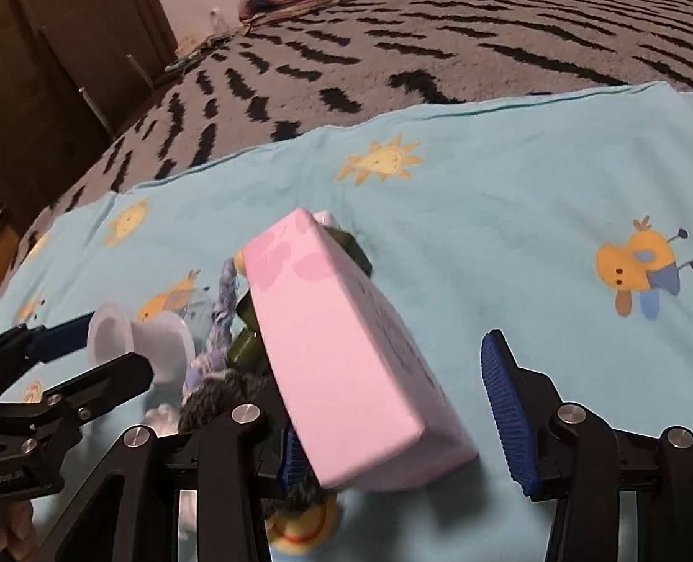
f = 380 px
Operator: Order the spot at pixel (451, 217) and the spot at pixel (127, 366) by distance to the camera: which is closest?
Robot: It looks like the spot at pixel (127, 366) is nearer.
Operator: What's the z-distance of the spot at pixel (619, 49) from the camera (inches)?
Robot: I'd say 11.4 inches.
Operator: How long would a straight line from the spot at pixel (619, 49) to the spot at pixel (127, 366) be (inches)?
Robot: Best guess: 20.4 inches.
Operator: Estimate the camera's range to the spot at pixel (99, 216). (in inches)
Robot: Somewhere near 16.1 inches.
